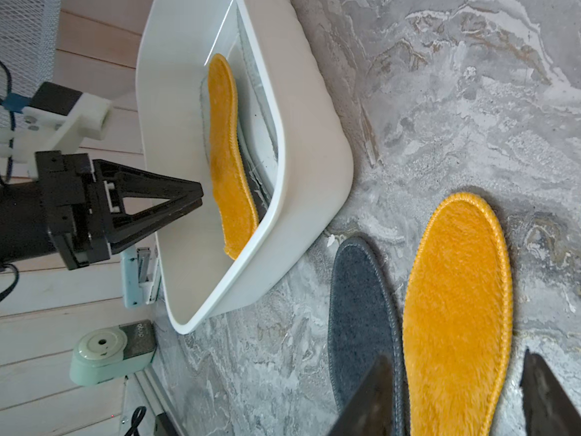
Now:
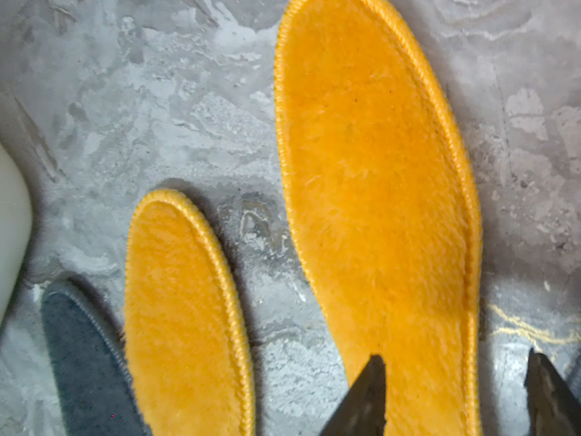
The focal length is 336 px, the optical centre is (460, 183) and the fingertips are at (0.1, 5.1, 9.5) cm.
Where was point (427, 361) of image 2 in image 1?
out of view
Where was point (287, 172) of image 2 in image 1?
out of view
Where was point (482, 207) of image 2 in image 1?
out of view
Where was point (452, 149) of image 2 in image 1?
out of view
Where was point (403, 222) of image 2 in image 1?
out of view
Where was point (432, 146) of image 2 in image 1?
out of view
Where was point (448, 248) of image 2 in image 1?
out of view
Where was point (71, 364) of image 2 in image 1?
[349, 300]
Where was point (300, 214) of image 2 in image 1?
out of view
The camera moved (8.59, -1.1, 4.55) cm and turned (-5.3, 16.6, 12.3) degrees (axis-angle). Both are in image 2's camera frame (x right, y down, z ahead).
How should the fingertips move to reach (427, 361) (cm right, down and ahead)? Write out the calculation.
In image 1: out of view, so can't triangulate
Depth by eye ≈ 12.1 cm
Right of the camera ≈ -1.2 cm
Down from the camera ≈ 6.0 cm
From the fingertips = (right, down, depth) - fingertips = (-1.2, 6.0, 12.1) - (0.1, 5.1, 9.5) = (-1.3, 0.9, 2.6) cm
Would the fingertips close on that exact spot? no
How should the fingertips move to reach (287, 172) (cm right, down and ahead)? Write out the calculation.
In image 1: out of view, so can't triangulate
Depth by eye ≈ 13.5 cm
Right of the camera = (x - centre x) * depth / focal length = (287 - 460) * 13.5 / 336 = -7.0 cm
Down from the camera = (y - centre y) * depth / focal length = (172 - 183) * 13.5 / 336 = -0.4 cm
From the fingertips = (right, down, depth) - fingertips = (-7.0, -0.4, 13.5) - (0.1, 5.1, 9.5) = (-7.1, -5.5, 4.0) cm
Would the fingertips close on that exact spot? no
